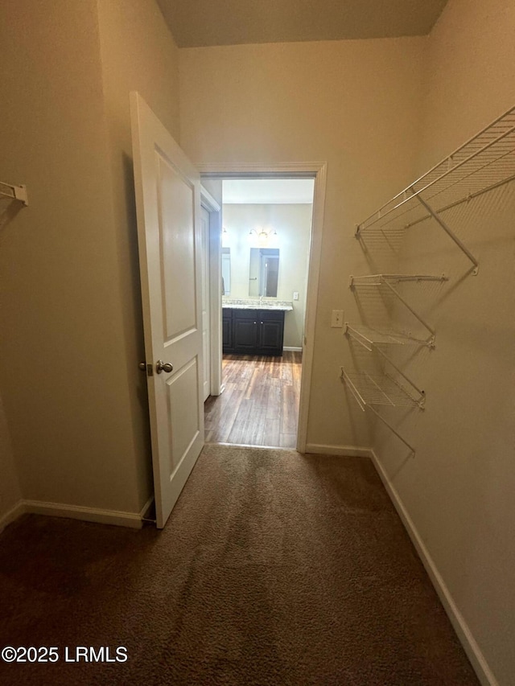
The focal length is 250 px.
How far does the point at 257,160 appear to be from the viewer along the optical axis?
5.34ft

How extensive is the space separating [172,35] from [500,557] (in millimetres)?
2928

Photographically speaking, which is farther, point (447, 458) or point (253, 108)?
point (253, 108)

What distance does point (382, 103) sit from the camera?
4.93ft

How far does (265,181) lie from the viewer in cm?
345

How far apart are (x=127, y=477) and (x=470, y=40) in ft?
8.64

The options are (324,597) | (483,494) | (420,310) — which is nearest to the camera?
(483,494)

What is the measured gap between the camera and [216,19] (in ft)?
4.54

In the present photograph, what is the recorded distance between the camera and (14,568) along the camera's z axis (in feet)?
3.82

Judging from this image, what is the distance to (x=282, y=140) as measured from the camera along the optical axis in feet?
5.22

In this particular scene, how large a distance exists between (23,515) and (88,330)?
3.94ft

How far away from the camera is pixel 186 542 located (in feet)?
4.28

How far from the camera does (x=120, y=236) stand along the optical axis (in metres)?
1.10

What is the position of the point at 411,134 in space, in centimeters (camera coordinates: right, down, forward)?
(94, -127, 152)

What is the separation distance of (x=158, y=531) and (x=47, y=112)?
6.58 ft

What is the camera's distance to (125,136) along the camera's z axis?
1098 millimetres

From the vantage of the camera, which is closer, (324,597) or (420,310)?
(324,597)

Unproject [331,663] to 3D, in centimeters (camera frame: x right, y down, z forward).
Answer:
(27, 116, 91)

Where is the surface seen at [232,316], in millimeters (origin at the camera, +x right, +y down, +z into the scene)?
(-438, -474, 4469)

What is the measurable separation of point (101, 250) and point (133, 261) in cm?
14

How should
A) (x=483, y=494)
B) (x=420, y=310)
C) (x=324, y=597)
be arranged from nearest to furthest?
(x=483, y=494), (x=324, y=597), (x=420, y=310)

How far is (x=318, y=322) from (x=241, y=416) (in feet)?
4.43
